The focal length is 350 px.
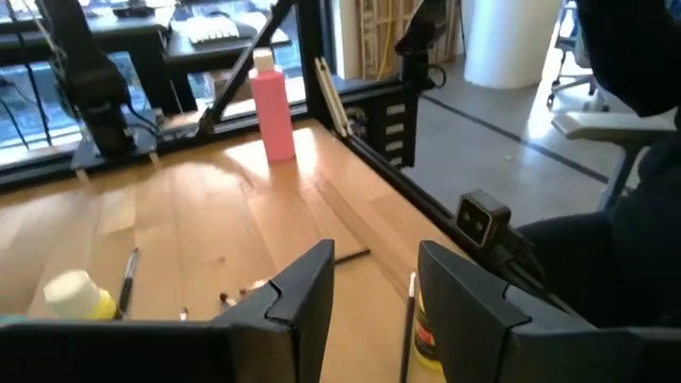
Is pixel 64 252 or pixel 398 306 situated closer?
pixel 398 306

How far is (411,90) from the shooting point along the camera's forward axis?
2.467 feet

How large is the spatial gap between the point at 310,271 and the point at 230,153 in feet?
1.801

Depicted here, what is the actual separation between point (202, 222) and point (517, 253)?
364mm

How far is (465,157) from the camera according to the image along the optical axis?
85.79 inches

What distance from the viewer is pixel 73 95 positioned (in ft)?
1.581

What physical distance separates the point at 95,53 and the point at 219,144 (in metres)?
0.218

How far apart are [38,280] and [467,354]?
469mm

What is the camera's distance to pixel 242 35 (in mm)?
1011

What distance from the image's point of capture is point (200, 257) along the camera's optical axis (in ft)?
1.262

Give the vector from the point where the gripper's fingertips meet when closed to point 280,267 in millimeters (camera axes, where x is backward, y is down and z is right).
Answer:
(-258, 58, -78)

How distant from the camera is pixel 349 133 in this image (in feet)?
2.020

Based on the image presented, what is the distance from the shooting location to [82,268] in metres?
0.380

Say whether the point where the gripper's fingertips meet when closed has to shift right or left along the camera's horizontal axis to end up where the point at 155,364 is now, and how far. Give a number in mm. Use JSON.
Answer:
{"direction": "left", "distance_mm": 30}

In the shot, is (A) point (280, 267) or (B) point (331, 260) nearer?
(B) point (331, 260)

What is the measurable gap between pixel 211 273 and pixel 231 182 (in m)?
0.183

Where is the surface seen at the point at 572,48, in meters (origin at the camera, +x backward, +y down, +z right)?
(-2.830, -1.218, 1.905)

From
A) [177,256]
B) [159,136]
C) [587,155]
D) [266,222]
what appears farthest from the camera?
[587,155]

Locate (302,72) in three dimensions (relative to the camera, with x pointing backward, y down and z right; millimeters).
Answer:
(-655, -233, -78)

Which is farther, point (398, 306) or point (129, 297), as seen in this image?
point (129, 297)

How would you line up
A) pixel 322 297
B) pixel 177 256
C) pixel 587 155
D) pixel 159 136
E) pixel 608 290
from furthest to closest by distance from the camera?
pixel 587 155, pixel 159 136, pixel 608 290, pixel 177 256, pixel 322 297

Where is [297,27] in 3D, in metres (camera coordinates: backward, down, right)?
(-0.590, -0.289, -0.080)

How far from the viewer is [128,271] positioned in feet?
1.215

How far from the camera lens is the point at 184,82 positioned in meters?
1.011

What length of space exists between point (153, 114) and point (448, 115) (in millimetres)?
2453

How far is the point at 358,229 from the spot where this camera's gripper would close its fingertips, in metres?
0.303

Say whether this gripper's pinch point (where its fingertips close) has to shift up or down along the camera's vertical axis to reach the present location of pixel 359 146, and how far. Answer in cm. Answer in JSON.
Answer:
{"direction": "up", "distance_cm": 10.1}
